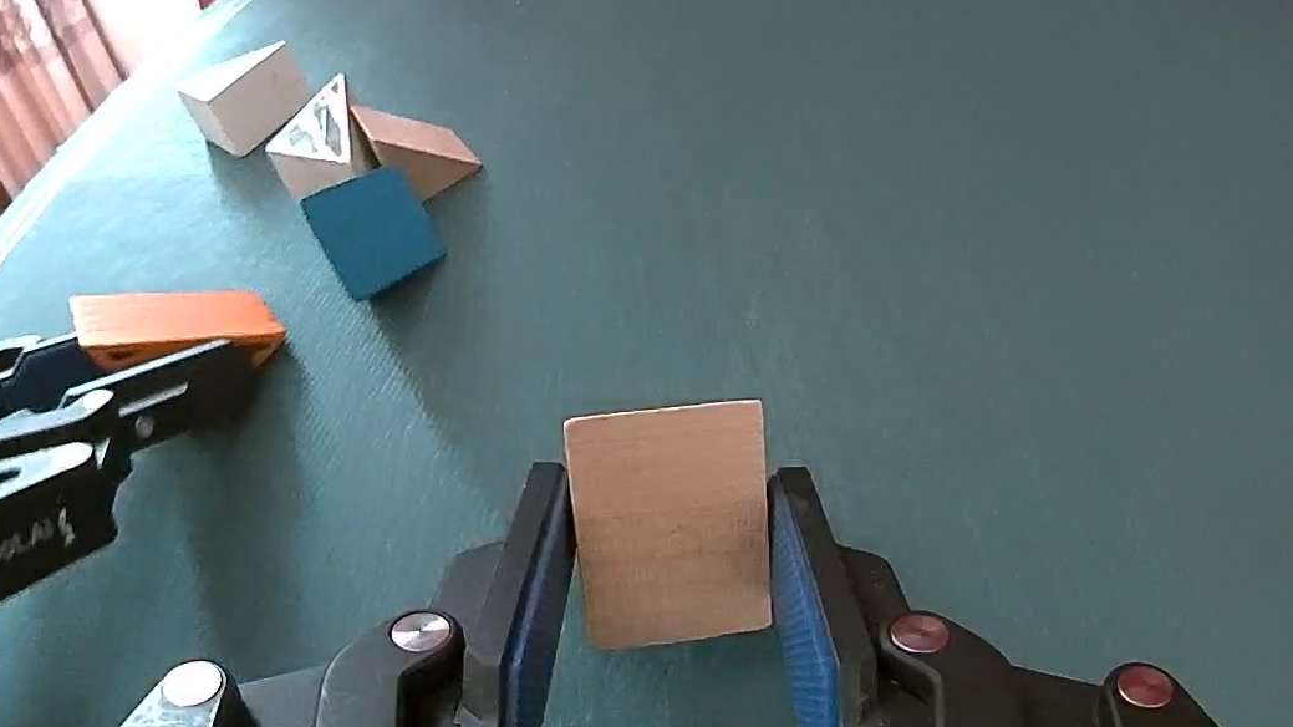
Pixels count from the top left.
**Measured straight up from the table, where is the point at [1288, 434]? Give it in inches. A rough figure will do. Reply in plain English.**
It's 0 inches up.

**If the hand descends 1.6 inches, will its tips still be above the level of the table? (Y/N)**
N

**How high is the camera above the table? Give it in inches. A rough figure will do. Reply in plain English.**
It's 5 inches up.

